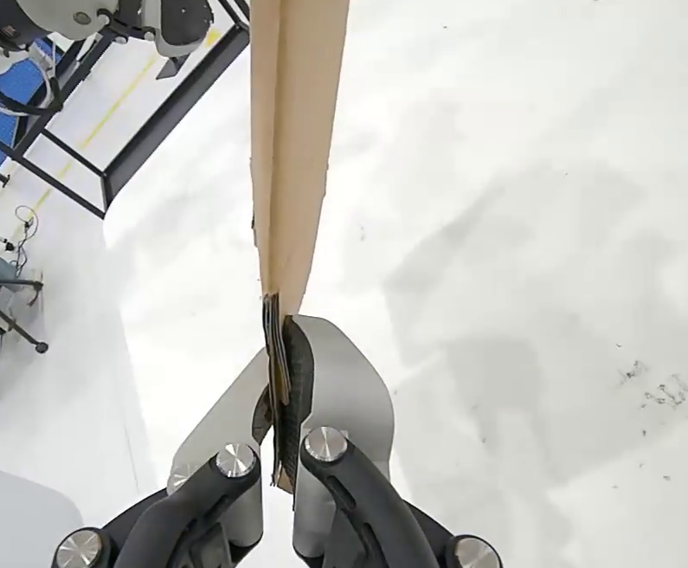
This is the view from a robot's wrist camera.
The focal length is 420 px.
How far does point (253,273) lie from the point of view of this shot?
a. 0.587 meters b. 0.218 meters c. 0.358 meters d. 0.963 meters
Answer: c
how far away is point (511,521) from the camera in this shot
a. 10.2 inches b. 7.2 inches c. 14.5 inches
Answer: b
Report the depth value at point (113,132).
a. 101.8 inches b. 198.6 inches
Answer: a
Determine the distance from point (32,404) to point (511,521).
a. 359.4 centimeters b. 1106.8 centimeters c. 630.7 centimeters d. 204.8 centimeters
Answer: d
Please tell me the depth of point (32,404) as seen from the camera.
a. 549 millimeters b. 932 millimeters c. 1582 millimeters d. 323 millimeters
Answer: c
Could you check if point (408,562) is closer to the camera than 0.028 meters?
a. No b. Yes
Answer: a
